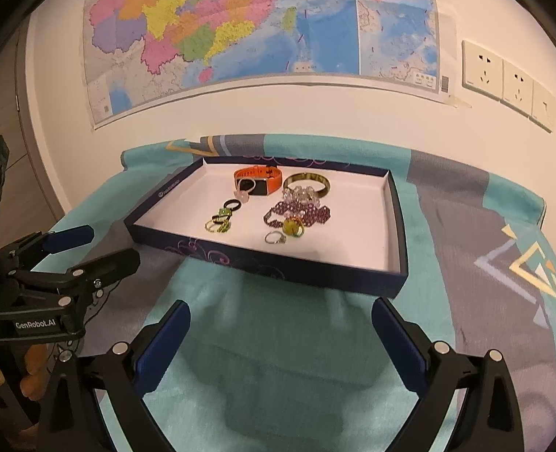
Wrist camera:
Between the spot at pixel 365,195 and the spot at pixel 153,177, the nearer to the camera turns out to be the spot at pixel 365,195.
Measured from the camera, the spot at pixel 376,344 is 0.130 meters away.
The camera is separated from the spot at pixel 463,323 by 0.125 meters.
